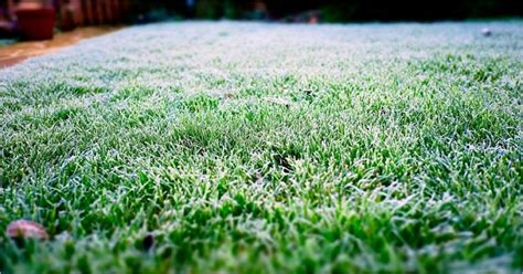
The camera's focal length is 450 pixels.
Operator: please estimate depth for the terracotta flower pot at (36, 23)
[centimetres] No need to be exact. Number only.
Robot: 400
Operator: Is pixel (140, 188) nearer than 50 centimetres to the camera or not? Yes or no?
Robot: no
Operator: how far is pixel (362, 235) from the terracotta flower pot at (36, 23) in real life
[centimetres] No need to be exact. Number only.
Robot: 391
